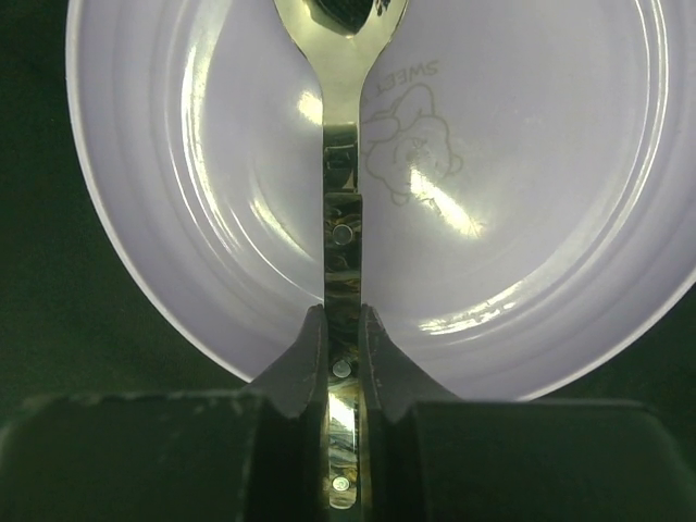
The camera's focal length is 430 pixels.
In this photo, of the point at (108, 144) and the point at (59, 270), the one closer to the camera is the point at (108, 144).
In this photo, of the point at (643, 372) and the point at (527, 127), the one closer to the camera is the point at (527, 127).
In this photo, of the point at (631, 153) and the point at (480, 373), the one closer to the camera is the point at (631, 153).
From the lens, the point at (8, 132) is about 15 centimeters away.
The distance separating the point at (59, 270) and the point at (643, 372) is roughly 24 centimeters.
